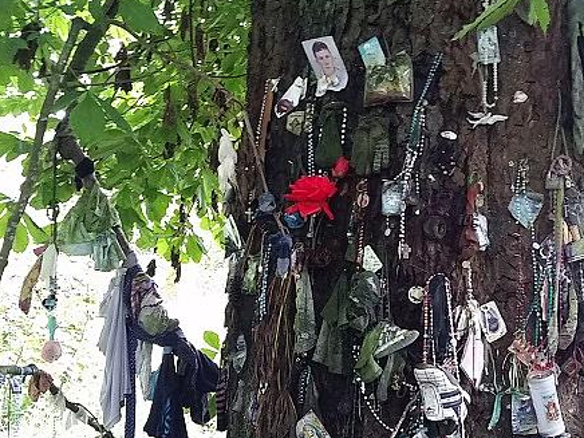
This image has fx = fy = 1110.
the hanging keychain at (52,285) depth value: 222 cm
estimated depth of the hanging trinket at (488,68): 192 cm
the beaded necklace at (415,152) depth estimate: 188 cm
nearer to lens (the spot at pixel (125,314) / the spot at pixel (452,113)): the spot at pixel (452,113)
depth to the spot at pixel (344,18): 198 cm
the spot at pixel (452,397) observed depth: 179 cm
